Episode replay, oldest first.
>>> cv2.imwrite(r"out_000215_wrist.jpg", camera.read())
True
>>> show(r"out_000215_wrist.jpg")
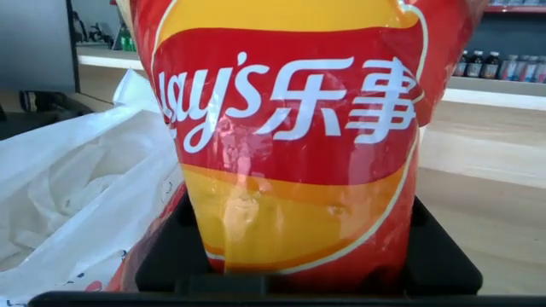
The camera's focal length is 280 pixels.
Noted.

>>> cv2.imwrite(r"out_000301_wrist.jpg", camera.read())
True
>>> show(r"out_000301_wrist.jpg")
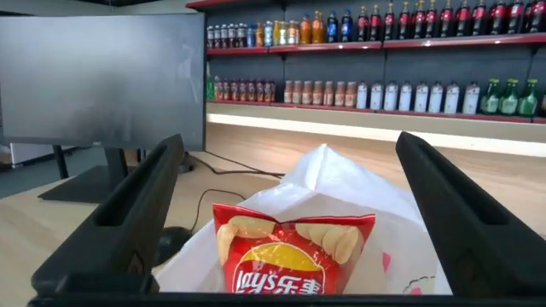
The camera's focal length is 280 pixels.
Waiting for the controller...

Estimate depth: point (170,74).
18.9 inches
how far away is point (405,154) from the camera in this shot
4.7 inches
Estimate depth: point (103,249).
2.6 inches
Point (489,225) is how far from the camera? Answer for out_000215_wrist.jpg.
13.7 inches
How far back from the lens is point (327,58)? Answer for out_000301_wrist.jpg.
72.2 inches
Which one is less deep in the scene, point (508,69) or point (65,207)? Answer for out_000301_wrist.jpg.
point (65,207)
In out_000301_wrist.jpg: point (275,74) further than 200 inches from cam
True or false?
false
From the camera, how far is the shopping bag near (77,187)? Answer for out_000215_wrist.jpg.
14.4 inches
